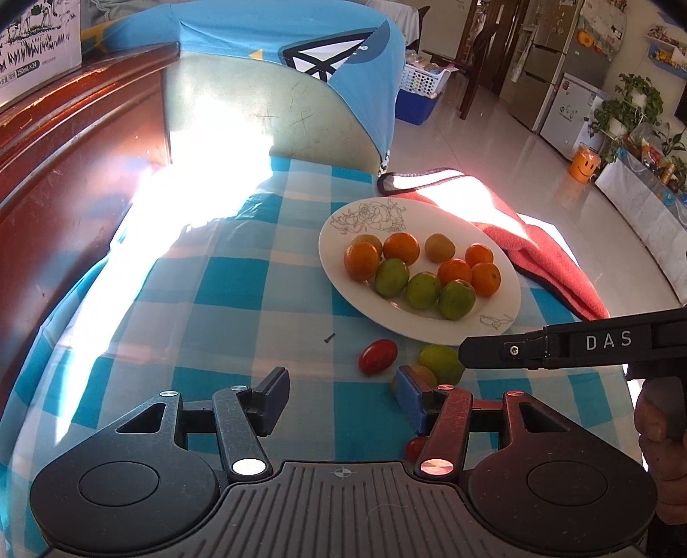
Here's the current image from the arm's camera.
Which would the camera see as farther away: pixel (x=409, y=335) or pixel (x=563, y=433)?
pixel (x=409, y=335)
What's the camera's distance to pixel (x=585, y=337) (cm)? Number only.
10.5
Range to pixel (x=515, y=279) (cm)? Number only.
30.3
I'd like the distance from the camera to pixel (x=438, y=271). In cm, please. Number only.
28.2
